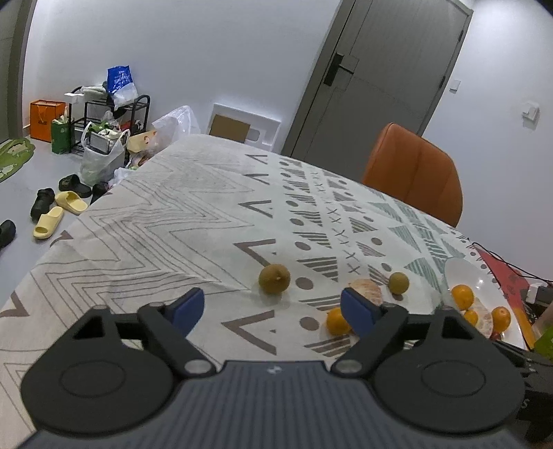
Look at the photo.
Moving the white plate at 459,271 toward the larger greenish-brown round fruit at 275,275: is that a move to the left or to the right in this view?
left
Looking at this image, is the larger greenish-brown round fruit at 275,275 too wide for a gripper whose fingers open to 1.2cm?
Yes.
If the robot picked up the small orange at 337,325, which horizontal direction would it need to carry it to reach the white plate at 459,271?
right
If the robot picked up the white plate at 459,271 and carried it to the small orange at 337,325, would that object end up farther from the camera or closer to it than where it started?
closer
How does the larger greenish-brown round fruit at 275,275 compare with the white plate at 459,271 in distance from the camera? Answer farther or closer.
closer
